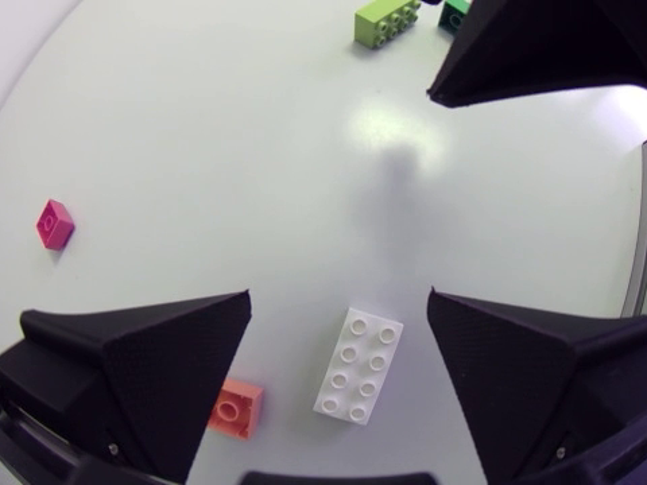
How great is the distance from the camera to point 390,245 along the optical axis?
183mm

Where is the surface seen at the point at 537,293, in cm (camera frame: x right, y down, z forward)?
(14.5, 3.7, 17.0)

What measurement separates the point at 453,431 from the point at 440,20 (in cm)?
32.3

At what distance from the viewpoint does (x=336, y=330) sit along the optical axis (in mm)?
178

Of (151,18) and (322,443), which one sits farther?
(151,18)

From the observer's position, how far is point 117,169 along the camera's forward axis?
0.683ft

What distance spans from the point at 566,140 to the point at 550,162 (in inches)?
1.37

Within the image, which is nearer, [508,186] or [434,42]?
[508,186]

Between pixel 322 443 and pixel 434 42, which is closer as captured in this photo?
pixel 322 443

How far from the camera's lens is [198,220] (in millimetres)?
195

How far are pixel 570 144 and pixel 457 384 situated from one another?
8.90 inches

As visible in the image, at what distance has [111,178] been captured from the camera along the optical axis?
0.21 metres

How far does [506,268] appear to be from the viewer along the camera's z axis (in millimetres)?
175

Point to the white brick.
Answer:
(360, 364)

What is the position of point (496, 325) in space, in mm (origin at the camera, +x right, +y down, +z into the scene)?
(46, 23, 70)

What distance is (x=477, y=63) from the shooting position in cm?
6.6

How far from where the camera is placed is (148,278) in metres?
0.19

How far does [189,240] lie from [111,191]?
0.306 feet
